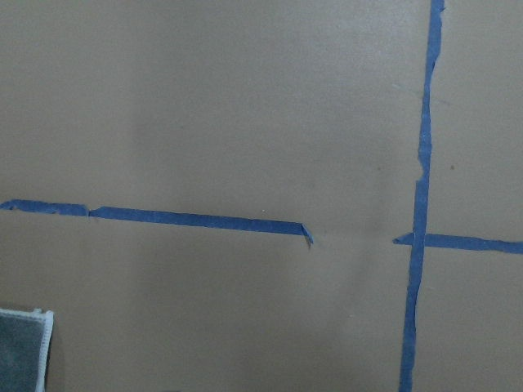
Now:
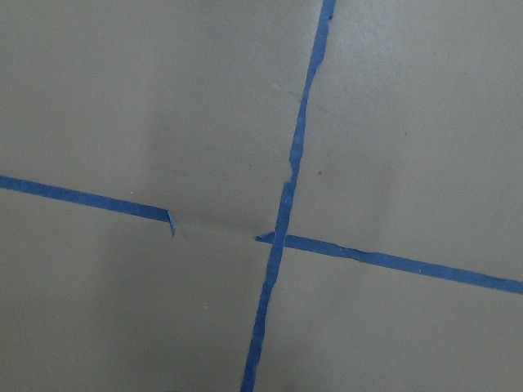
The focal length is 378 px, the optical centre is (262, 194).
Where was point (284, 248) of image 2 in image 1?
[425, 248]
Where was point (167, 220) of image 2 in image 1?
[302, 233]
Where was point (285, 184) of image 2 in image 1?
[417, 183]
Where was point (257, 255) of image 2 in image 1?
[398, 257]
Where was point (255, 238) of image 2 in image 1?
[393, 240]
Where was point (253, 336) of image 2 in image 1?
[404, 340]
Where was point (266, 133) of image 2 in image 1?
[391, 134]
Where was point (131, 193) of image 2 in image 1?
[263, 211]
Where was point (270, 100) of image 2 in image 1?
[391, 100]
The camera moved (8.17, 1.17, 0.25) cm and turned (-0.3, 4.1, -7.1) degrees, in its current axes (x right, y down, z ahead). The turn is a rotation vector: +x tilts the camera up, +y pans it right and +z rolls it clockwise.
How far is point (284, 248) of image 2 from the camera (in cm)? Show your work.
Match in image 1: (425, 248)
Lens distortion: small
Corrected for the turn = (425, 248) rotated by (0.3, -4.1, 7.1) degrees = (386, 262)
Shift in x = 386 - 284 = 102 px
Pixels from centre = 386 - 262 = 124 px
Depth = (focal length * move right - pixels from centre * move ahead) / shift = (378 * 8.17 - 124 * 0.25) / 102 = (3088.26 - 31) / 102 = 3057.26 / 102 = 30.0 cm
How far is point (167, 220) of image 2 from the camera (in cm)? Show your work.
Match in image 1: (302, 233)
Lens distortion: small
Corrected for the turn = (302, 233) rotated by (0.3, -4.1, 7.1) degrees = (270, 234)
Shift in x = 270 - 167 = 103 px
Pixels from centre = 270 - 262 = 8 px
Depth = (focal length * move right - pixels from centre * move ahead) / shift = (378 * 8.17 - 8 * 0.25) / 103 = (3088.26 - 2) / 103 = 3086.26 / 103 = 30.0 cm
